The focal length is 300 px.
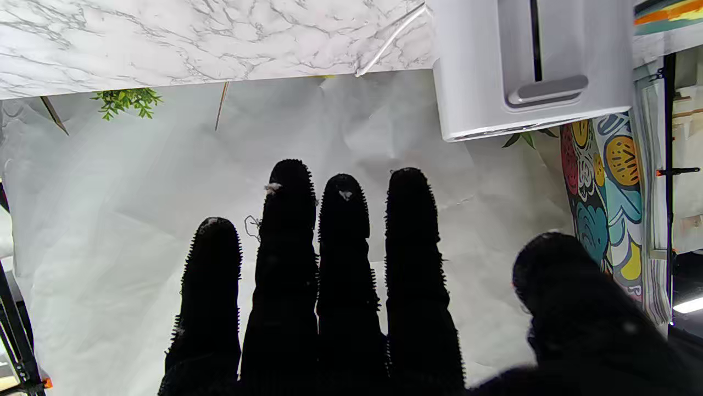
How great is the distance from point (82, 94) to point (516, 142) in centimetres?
116.9

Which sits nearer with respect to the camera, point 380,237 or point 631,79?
point 631,79

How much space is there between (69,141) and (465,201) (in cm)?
97.7

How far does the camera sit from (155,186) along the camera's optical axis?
2.329ft

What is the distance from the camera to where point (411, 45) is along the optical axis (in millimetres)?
492

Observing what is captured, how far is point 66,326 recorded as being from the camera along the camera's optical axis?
643 mm

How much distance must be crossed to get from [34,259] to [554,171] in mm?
1468

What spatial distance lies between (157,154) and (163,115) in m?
0.093

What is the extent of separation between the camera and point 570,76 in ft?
0.674

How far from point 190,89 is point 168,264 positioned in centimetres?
42.3

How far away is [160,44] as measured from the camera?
36.9cm

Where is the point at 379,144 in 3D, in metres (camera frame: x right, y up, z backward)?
(0.099, 0.158, -0.840)

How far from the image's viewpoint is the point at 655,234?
42.49 inches

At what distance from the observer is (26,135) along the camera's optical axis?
23.18 inches

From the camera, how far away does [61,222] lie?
2.036 feet

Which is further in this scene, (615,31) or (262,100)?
(262,100)

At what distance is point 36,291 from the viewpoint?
23.97 inches

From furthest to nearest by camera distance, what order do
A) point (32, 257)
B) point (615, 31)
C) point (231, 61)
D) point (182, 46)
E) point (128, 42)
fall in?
point (32, 257)
point (231, 61)
point (182, 46)
point (128, 42)
point (615, 31)

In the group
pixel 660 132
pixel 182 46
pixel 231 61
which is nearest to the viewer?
pixel 182 46

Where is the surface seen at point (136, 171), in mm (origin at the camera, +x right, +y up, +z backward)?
(-477, 68, -686)

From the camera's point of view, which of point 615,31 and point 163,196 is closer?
point 615,31

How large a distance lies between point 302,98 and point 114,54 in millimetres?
506

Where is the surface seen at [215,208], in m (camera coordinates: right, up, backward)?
(-0.329, -0.018, -0.765)
